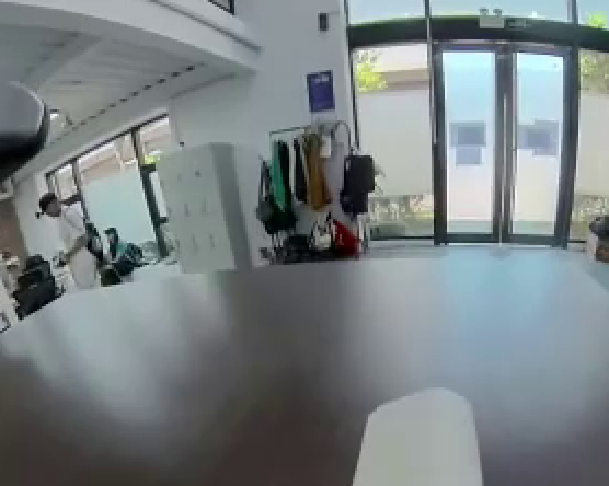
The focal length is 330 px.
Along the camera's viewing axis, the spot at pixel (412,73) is 4.11 meters out.
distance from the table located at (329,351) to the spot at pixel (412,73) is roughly 4.43 meters
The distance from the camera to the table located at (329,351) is 0.57 meters.
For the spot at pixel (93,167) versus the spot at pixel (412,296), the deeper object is the spot at pixel (93,167).
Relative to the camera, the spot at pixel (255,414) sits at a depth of 0.43 meters.
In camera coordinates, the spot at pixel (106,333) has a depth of 0.88 meters.
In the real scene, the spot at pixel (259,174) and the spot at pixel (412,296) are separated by 4.14 meters, point to point.
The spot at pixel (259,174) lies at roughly 4.66 meters from the camera.
